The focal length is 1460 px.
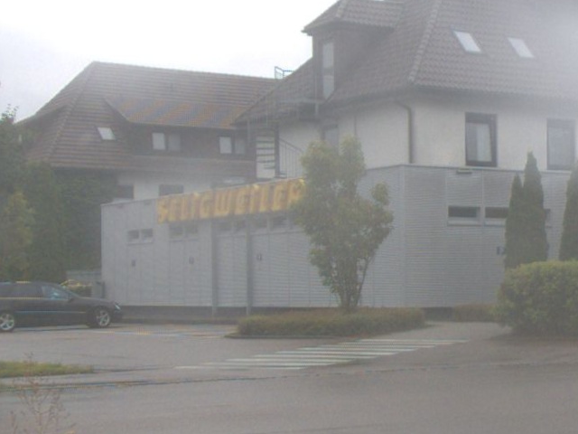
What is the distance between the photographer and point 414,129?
44.0m

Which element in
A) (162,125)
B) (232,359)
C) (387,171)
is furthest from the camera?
(162,125)

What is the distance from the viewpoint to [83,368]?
2503cm

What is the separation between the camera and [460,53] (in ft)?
149

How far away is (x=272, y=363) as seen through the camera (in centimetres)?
2448

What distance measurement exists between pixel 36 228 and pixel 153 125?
1483cm

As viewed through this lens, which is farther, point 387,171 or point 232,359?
point 387,171

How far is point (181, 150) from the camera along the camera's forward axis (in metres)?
75.2

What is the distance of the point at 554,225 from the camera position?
40.1m

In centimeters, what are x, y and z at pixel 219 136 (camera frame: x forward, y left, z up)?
(7579, 344, 391)

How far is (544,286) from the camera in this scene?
28.9m

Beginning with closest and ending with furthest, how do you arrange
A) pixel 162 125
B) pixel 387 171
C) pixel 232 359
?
pixel 232 359
pixel 387 171
pixel 162 125

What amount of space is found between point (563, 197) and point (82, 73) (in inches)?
1694

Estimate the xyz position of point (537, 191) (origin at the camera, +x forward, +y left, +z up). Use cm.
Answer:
(3604, -618, 64)

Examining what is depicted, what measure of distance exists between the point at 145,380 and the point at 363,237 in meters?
11.6

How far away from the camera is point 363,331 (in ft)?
103

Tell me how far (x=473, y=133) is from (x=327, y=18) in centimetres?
623

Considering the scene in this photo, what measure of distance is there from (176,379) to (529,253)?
16024 mm

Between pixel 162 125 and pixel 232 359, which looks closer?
pixel 232 359

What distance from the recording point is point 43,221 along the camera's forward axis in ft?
199

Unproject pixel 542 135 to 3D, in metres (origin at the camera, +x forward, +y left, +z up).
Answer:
(46.22, -8.06, 2.51)

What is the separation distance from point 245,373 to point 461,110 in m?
23.5
